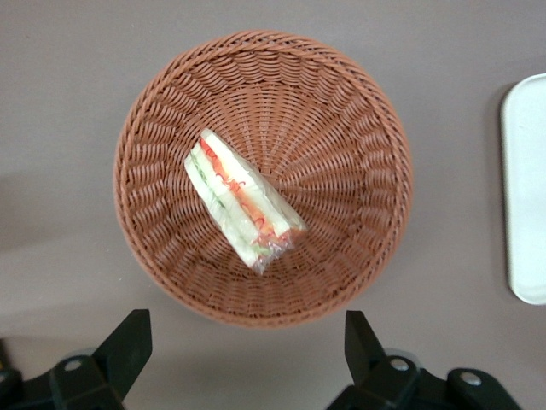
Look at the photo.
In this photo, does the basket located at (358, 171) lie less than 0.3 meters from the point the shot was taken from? no
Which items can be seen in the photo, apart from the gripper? The photo shows a round woven basket, a wrapped sandwich and part of a white object with rounded corners on a grey surface.
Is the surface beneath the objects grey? Yes, the surface is grey.
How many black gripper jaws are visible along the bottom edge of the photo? Two black gripper jaws are visible.
